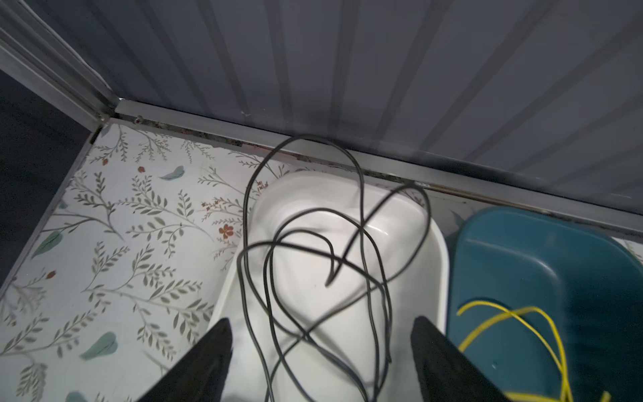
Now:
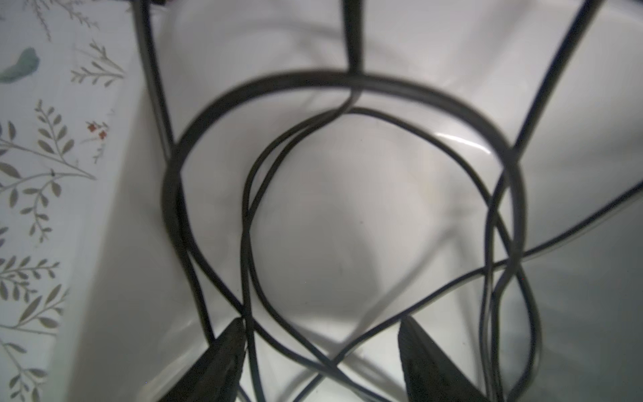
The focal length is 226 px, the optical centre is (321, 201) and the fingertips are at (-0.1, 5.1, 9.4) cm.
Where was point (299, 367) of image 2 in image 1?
[285, 335]
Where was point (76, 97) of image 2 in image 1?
[198, 190]
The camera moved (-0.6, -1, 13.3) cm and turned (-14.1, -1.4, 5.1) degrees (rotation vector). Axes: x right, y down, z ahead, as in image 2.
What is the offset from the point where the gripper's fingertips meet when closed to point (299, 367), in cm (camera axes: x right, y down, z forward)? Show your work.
Same point in image 1: (285, 335)
Lens distortion: small
With the camera's turn undone = (285, 335) rotated by (14.1, 1.4, -5.1) degrees = (303, 270)
Shift in y = 270 - 367 = -97 px
Pixels from centre = 270 - 201 = 69 px
Depth = (focal length · move down - pixels from centre · move ahead) / shift = (226 · (-1) - 69 · 13.3) / (-97) = (-226 - 917.7) / (-97) = -1143.7 / (-97) = 11.8 cm
Right of the camera ≈ -1.2 cm
Down from the camera ≈ 8.1 cm
Offset = (right, down, depth) - fingertips = (-1.2, 8.1, 11.8) - (-0.1, 5.1, 9.4) = (-1.1, 3.0, 2.4) cm
If I closed now, would that point be between the fingertips? no
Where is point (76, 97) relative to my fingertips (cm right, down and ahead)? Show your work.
Same point in image 1: (198, 190)
Lens distortion: small
With the camera's turn undone = (198, 190) rotated by (14.1, 1.4, -5.1) degrees = (198, 144)
Shift in x = 198 - 76 = 122 px
Pixels from centre = 198 - 321 = -123 px
Depth = (focal length · move right - pixels from centre · move ahead) / shift = (226 · (-0.6) - (-123) · 13.3) / 122 = (-135.6 - (-1635.9)) / 122 = 1500.3 / 122 = 12.3 cm
Right of the camera ≈ -13.4 cm
Down from the camera ≈ -5.3 cm
Offset = (right, down, depth) - fingertips = (-13.4, -5.3, 12.3) - (-0.1, 5.1, 9.4) = (-13.3, -10.4, 2.9) cm
If I closed now, would that point be between the fingertips? no
